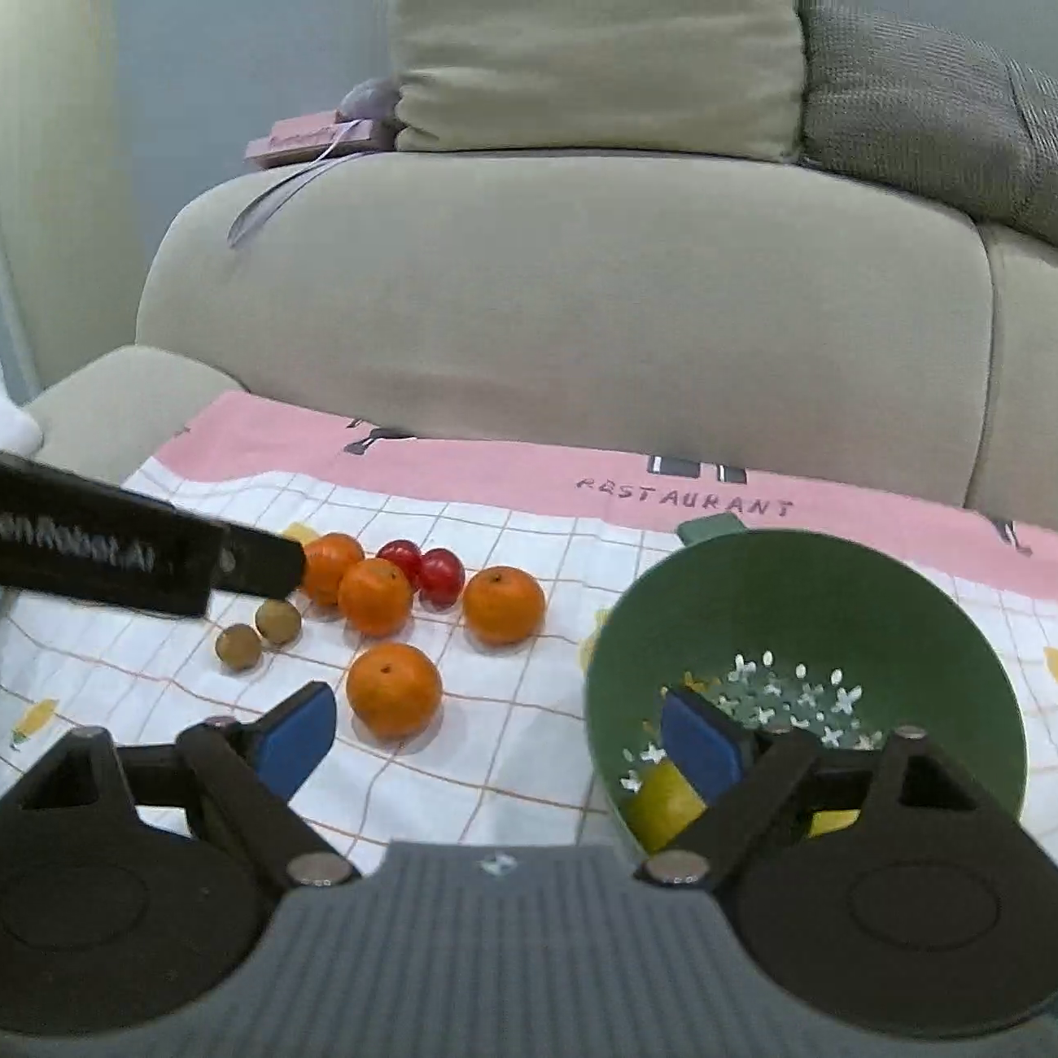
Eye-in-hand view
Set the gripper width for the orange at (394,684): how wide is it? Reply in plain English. Something like 4.7 cm.
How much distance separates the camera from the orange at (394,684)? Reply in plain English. About 28.4 cm.
